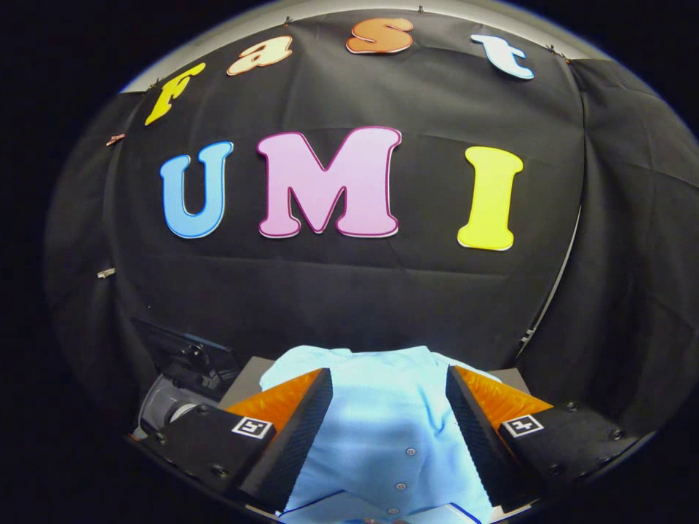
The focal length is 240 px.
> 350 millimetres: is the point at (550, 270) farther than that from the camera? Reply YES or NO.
YES
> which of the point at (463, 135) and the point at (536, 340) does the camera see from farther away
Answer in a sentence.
Of the point at (463, 135) and the point at (536, 340), the camera is farther from the point at (536, 340).
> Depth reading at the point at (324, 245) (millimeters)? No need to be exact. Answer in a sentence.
The photo places the point at (324, 245) at a depth of 555 millimetres.
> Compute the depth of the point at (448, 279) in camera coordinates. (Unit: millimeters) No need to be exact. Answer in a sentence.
In this image, the depth of the point at (448, 279) is roughly 526 millimetres.
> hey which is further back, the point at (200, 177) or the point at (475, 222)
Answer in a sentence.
Of the point at (200, 177) and the point at (475, 222), the one sitting further away is the point at (200, 177).
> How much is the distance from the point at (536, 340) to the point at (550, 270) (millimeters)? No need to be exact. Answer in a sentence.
Measured in 3D, the distance from the point at (536, 340) to the point at (550, 270) is 266 millimetres.
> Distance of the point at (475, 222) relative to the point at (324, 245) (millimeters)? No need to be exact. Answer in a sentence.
The 3D distance between the point at (324, 245) and the point at (475, 222) comes to 352 millimetres.
